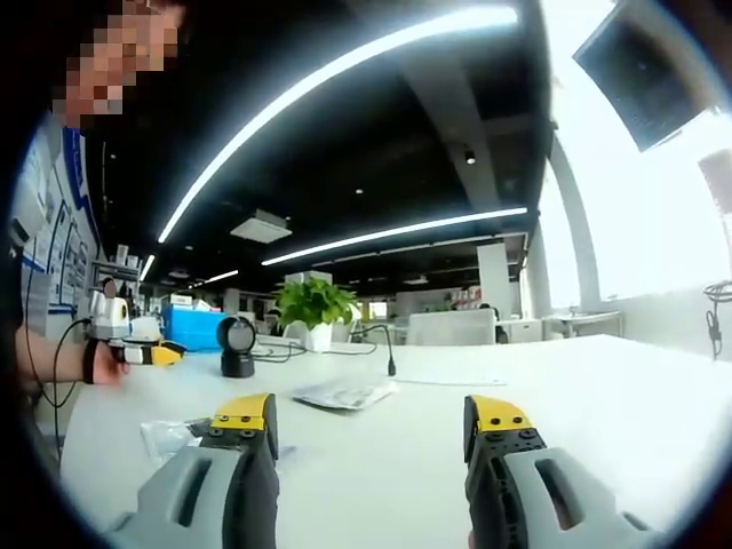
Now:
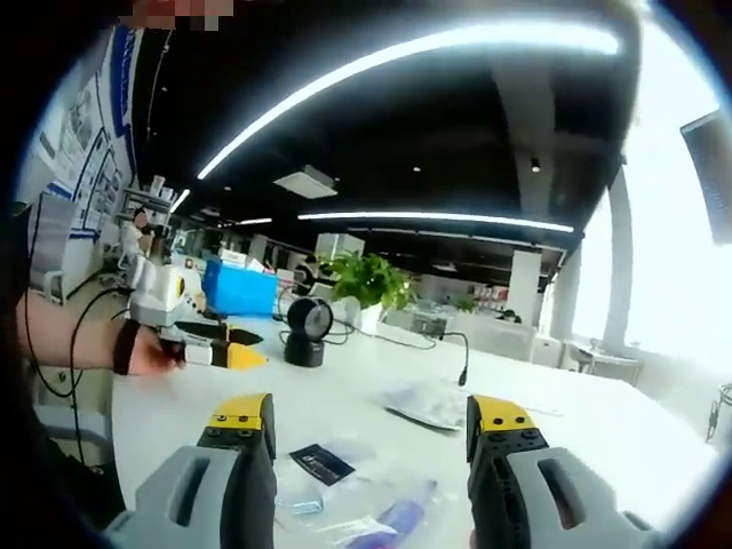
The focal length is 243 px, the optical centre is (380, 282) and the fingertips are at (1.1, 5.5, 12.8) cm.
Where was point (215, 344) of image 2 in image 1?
[145, 347]
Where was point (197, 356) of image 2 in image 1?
[132, 356]
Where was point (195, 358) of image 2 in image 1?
[131, 358]
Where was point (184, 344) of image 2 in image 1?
[124, 348]
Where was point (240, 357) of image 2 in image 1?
[160, 354]
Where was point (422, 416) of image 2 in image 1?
[321, 400]
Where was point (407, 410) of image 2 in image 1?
[310, 397]
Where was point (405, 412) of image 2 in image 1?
[307, 399]
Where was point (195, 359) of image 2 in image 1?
[131, 359]
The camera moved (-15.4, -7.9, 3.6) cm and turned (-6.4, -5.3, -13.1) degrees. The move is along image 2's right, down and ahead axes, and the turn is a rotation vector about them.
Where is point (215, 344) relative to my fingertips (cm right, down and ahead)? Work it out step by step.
Same point in image 1: (145, 347)
Lens distortion: too large to triangulate
Depth by eye ≈ 21.5 cm
Right of the camera ≈ -18.1 cm
Down from the camera ≈ 6.9 cm
Offset = (right, down, depth) - fingertips = (-18.1, 6.9, 21.5) - (1.1, 5.5, 12.8) = (-19.2, 1.4, 8.7) cm
Between the fingers? no
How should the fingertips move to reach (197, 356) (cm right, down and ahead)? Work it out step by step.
Same point in image 1: (132, 356)
Lens distortion: too large to triangulate
Depth by eye ≈ 19.9 cm
Right of the camera ≈ -19.9 cm
Down from the camera ≈ 8.1 cm
Offset = (right, down, depth) - fingertips = (-19.9, 8.1, 19.9) - (1.1, 5.5, 12.8) = (-21.0, 2.6, 7.1) cm
Between the fingers? no
